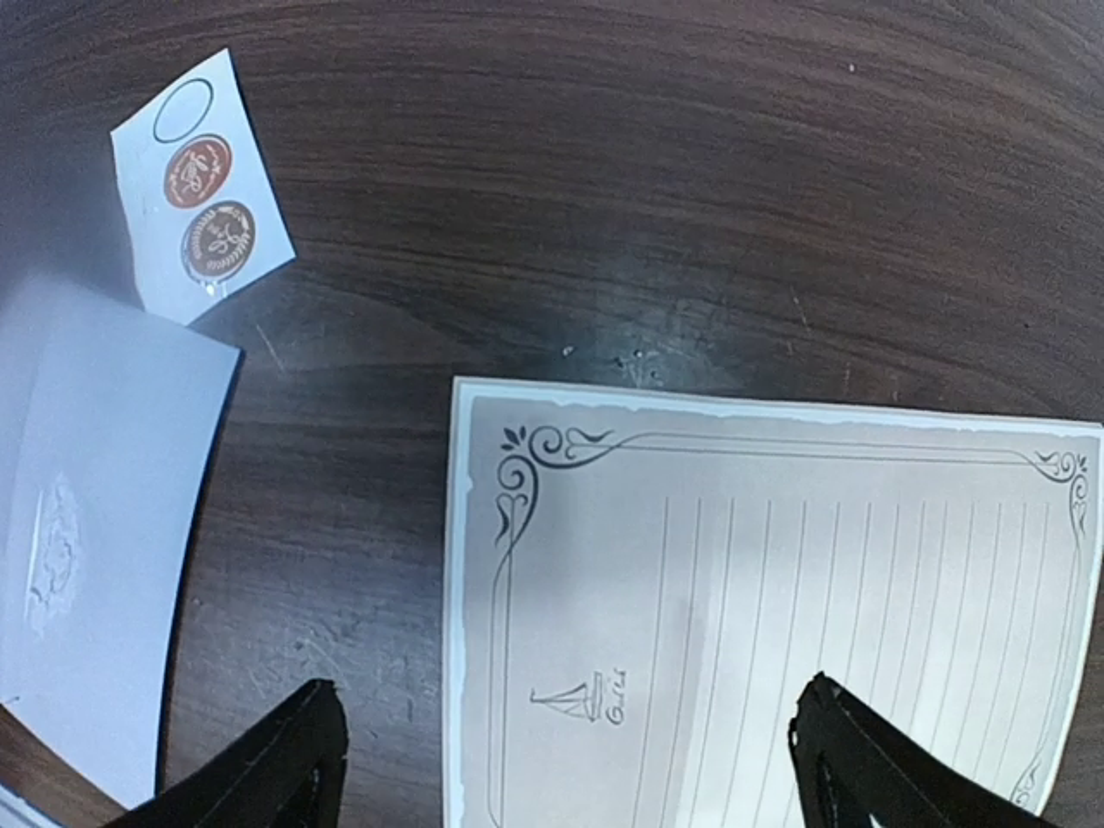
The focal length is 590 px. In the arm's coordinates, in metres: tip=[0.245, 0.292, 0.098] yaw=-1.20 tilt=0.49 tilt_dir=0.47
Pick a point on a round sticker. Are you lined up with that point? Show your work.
Round sticker: pixel (197, 171)
Spot straight below the gripper: (583, 608)
Gap right in the picture ≈ -0.147 m
Gap up in the picture ≈ 0.158 m
Picture right, in the arm's axes = (cos(yaw), sin(yaw)) = (cos(-1.20), sin(-1.20)) = (0.362, -0.932)
Picture up, in the arm's axes = (-sin(yaw), cos(yaw)) = (0.932, 0.362)
Move = gap right × picture right + gap up × picture up = -0.147 × (0.362, -0.932) + 0.158 × (0.932, 0.362) = (0.094, 0.194) m
New position = tip + move = (0.245, 0.292) + (0.094, 0.194) = (0.339, 0.486) m
Length of the move = √(0.094² + 0.194²) = 0.216 m
Lined up (within 0.02 m)? 0.216 ≥ 0.02, so no
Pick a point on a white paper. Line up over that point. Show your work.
White paper: pixel (200, 107)
Spot straight below the gripper: (583, 608)
Gap right in the picture ≈ -0.153 m
Gap up in the picture ≈ 0.189 m
Picture right, in the arm's axes = (cos(yaw), sin(yaw)) = (cos(-1.20), sin(-1.20)) = (0.362, -0.932)
Picture up, in the arm's axes = (-sin(yaw), cos(yaw)) = (0.932, 0.362)
Move = gap right × picture right + gap up × picture up = -0.153 × (0.362, -0.932) + 0.189 × (0.932, 0.362) = (0.121, 0.211) m
New position = tip + move = (0.245, 0.292) + (0.121, 0.211) = (0.366, 0.503) m
Length of the move = √(0.121² + 0.211²) = 0.243 m
Lined up already (within 0.02 m)? 0.243 ≥ 0.02, so no
